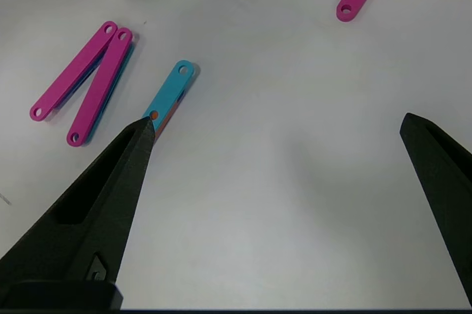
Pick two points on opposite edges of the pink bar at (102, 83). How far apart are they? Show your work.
Actual size ≈ 12.9 cm
Opposite edges: (73, 146), (127, 29)
Size in pixels = √((127 - 73)² + (146 - 29)²) = 129 px
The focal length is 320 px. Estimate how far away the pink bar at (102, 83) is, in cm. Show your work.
Depth = focal length · actual size / size in pixels = 320 · 12.9 / 129 = 32.0 cm
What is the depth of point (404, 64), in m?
0.271
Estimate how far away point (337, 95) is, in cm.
27.6
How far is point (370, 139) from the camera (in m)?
0.262
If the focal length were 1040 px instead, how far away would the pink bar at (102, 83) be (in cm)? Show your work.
Depth = focal length · actual size / size in pixels = 1040 · 12.9 / 129 = 104.0 cm
